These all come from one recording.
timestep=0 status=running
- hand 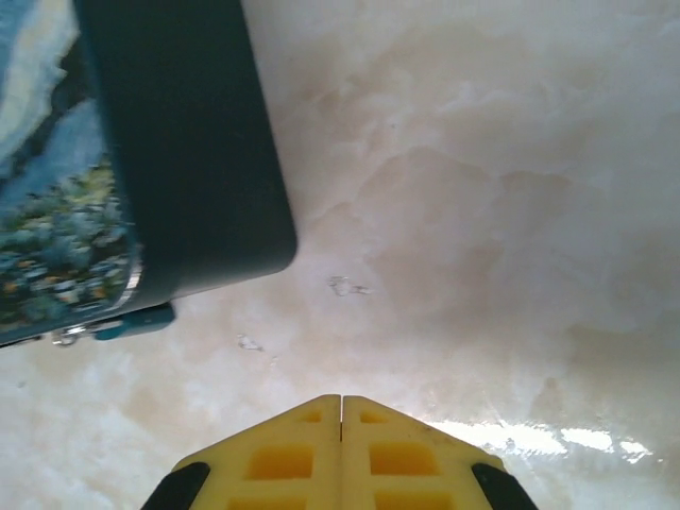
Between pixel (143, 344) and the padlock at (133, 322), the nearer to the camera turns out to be the padlock at (133, 322).
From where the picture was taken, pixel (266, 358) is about 173 millimetres away.
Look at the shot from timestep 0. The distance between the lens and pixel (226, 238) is 123 millimetres.
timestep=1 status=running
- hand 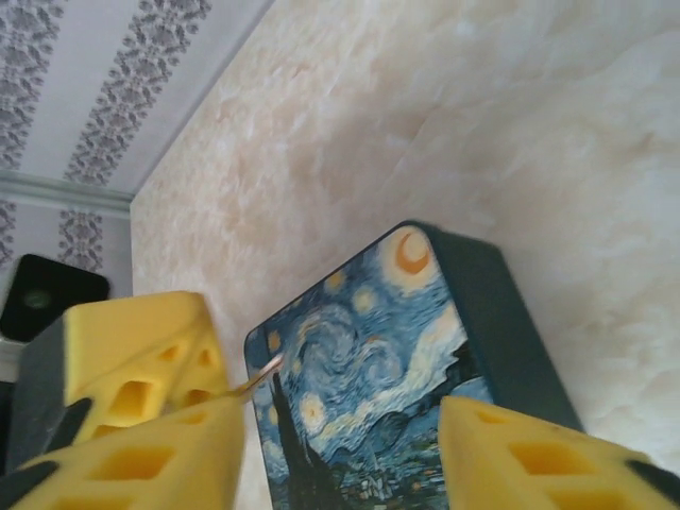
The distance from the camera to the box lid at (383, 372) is 205 millimetres.
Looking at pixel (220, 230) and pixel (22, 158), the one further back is pixel (22, 158).
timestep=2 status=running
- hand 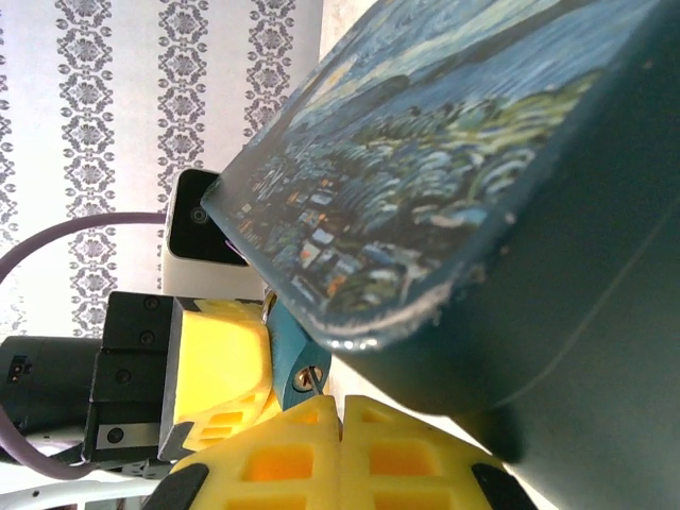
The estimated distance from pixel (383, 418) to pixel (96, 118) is 716 millimetres.
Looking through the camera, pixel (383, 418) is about 80 millimetres away.
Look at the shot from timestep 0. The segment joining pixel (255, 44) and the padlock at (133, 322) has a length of 124 millimetres.
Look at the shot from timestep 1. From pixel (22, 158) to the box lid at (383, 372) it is 753 millimetres.
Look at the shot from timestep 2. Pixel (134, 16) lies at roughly 613 millimetres from the camera.
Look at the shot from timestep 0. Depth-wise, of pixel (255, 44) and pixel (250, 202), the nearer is pixel (250, 202).
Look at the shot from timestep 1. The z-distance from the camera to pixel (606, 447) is 67 millimetres.
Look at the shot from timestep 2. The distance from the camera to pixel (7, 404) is 200 millimetres.
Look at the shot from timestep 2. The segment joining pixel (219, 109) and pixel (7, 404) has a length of 572 millimetres.
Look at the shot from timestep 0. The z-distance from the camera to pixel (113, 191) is 95 millimetres.
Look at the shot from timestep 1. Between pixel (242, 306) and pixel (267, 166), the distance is 152 millimetres.
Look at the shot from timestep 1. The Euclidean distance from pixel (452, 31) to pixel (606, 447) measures 288 millimetres.
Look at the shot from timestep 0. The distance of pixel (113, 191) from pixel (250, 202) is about 48 millimetres.
